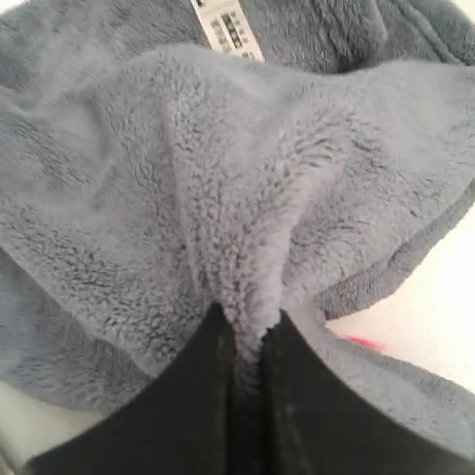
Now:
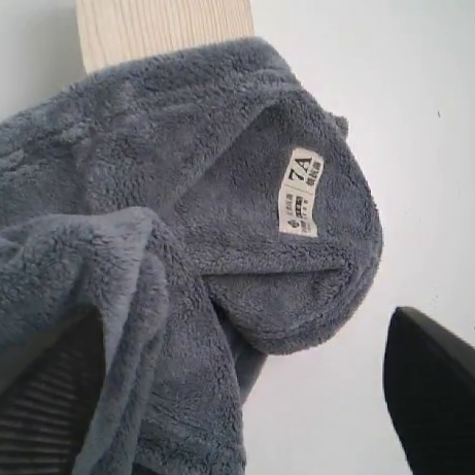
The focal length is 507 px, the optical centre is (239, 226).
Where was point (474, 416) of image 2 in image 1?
on the gripper
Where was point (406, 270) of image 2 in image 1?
out of view
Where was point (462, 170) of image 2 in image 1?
out of view
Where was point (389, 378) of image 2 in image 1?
on the gripper
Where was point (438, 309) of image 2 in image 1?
out of view
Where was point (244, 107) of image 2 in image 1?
out of view
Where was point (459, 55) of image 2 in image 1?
out of view
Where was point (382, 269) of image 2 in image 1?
out of view
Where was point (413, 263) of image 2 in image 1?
out of view
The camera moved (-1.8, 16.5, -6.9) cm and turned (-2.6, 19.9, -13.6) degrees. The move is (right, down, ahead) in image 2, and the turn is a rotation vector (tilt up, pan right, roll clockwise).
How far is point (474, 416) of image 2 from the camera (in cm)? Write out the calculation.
Match in image 1: it moves with the camera, so can't triangulate
Depth by eye ≈ 8.0 cm
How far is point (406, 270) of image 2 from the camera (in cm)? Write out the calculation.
Match in image 1: out of view, so can't triangulate
Depth by eye ≈ 33.1 cm
